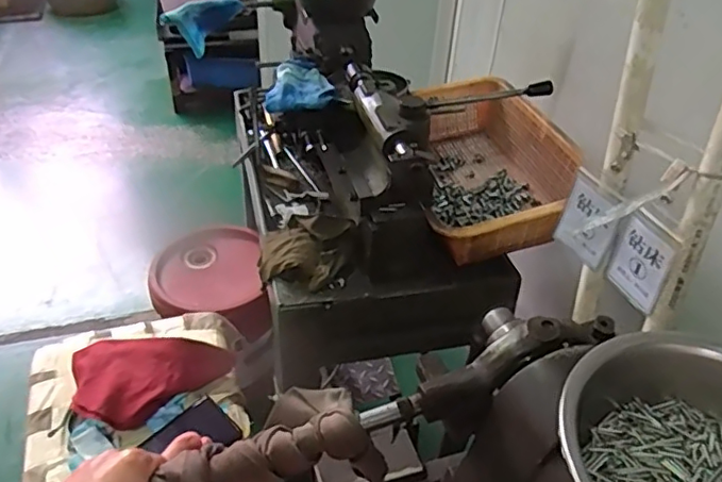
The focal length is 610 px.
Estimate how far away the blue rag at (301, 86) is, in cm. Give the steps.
Edge pixels: (264, 96), (338, 96)
Actual size ≈ 11.7 cm
Size in pixels = 338 - 264 = 74 px
Depth = focal length × actual size / size in pixels = 610 × 11.7 / 74 = 96.4 cm
